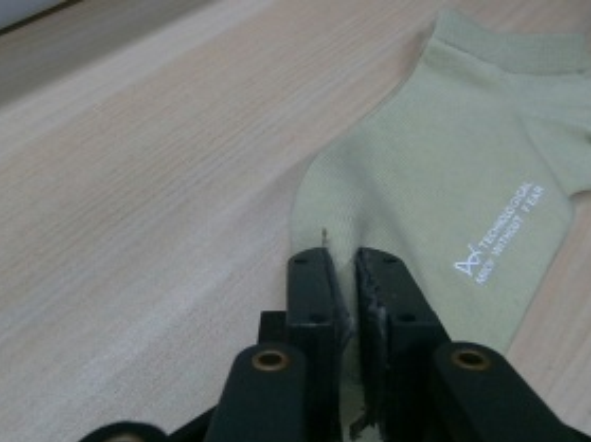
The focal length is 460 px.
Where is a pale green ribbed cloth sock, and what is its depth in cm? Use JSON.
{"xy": [443, 185], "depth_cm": 16.7}
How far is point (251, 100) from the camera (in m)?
0.175
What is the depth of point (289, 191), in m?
0.157
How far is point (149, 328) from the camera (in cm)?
12.9
